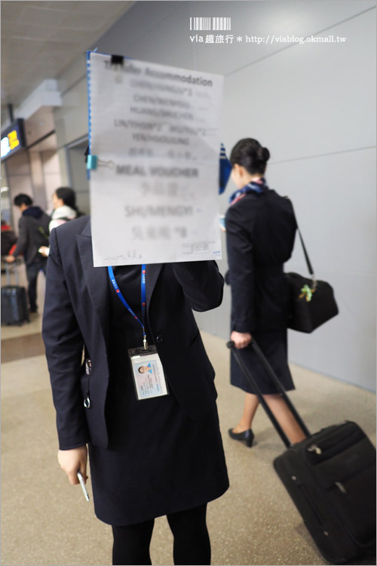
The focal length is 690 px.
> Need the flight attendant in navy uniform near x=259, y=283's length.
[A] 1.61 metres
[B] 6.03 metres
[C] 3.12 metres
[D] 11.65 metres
A
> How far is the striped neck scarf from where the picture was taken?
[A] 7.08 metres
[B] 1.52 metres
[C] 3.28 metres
C
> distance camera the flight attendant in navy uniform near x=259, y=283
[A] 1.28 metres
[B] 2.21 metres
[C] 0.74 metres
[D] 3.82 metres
D
